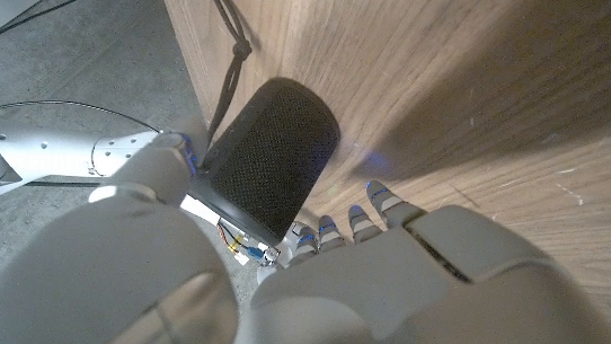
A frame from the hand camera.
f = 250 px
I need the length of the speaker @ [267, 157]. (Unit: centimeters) 10.4 cm
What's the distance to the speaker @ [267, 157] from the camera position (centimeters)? 17.8 cm
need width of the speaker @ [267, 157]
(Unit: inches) 2.9 in
